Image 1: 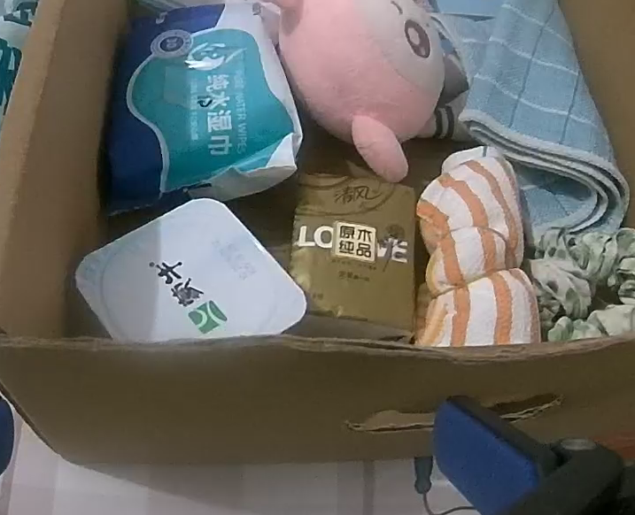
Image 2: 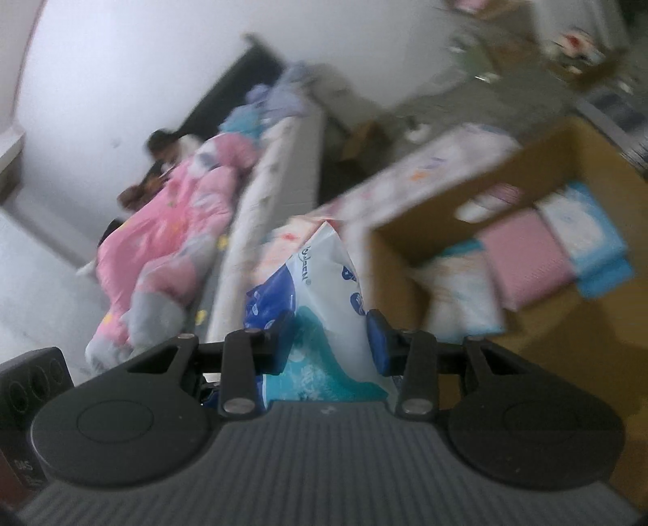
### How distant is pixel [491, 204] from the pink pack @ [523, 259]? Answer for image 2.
Somewhere around 2.9 inches.

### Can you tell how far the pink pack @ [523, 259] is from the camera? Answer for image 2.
11.5 inches, roughly.

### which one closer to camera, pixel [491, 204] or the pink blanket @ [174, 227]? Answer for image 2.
Pixel [491, 204] is nearer the lens.

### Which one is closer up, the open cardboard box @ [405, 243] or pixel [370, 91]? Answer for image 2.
The open cardboard box @ [405, 243] is in front.

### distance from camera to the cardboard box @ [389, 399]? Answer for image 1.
7.5 inches or so.

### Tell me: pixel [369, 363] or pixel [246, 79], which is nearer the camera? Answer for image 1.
pixel [369, 363]

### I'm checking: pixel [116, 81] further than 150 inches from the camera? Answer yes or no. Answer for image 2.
no

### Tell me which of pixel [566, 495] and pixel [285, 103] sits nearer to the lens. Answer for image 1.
It looks like pixel [566, 495] is nearer.

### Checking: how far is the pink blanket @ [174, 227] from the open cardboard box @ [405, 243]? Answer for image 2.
That's roughly 44.2 inches.

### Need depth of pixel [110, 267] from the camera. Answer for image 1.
It's about 8.6 inches away.

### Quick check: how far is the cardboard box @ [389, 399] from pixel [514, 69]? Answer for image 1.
My estimate is 8.6 inches.

